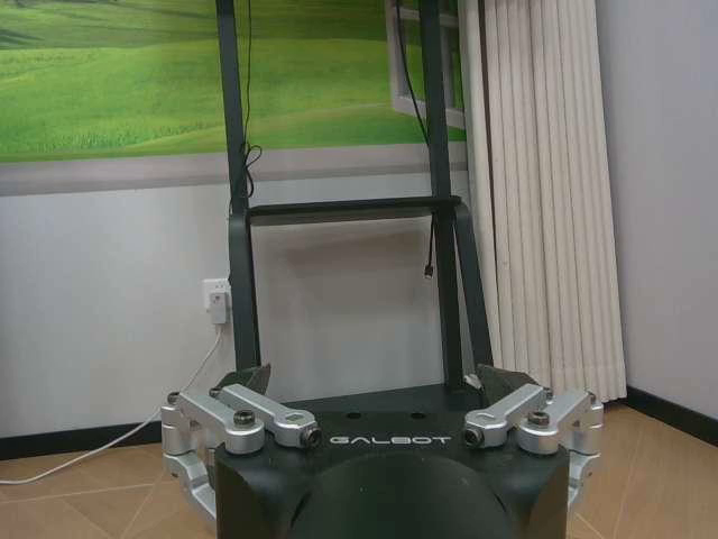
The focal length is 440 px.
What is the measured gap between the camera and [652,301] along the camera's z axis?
110.7cm

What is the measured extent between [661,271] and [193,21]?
4.485ft

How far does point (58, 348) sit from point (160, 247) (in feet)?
1.243

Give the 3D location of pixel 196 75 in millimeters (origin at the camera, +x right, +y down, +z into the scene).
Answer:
(-421, -533, 1173)

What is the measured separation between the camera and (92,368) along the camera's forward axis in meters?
1.171

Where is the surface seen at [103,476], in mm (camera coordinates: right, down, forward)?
(-585, 476, 1020)

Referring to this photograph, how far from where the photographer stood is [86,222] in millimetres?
1154

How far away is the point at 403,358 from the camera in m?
1.274

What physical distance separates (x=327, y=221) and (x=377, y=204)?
0.758ft

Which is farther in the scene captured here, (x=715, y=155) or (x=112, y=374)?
(x=112, y=374)

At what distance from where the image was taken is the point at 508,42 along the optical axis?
3.714 feet

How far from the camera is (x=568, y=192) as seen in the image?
3.793 ft

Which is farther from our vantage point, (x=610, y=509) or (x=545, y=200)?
(x=545, y=200)

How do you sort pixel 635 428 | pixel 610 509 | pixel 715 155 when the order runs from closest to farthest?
pixel 610 509 < pixel 715 155 < pixel 635 428

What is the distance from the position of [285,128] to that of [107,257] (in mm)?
592

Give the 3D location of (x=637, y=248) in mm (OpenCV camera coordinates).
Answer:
(741, -65, 1134)

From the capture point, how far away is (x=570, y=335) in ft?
3.829

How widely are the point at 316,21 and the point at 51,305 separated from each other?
1.050m

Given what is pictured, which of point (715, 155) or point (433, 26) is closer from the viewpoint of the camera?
point (715, 155)

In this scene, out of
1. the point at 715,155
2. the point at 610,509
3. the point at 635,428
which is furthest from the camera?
the point at 635,428

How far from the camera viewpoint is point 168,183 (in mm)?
1175

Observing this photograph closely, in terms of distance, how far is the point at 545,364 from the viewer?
1165 mm

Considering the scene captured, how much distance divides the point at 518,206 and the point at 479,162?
0.153 metres
